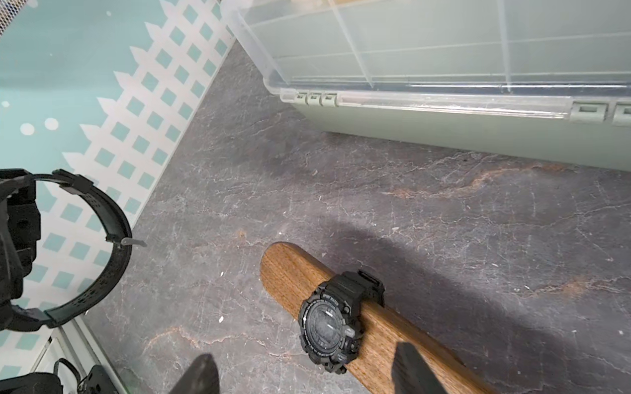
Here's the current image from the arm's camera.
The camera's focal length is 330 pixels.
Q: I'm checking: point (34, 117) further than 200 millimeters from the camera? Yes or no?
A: yes
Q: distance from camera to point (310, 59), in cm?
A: Maybe 32.9 centimeters.
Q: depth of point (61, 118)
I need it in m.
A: Somewhere near 0.611 meters.
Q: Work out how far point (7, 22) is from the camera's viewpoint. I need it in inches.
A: Approximately 16.8 inches.
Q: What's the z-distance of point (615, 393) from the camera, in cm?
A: I'd estimate 24.1 centimeters.
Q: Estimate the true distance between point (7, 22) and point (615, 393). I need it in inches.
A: They're about 29.0 inches apart.
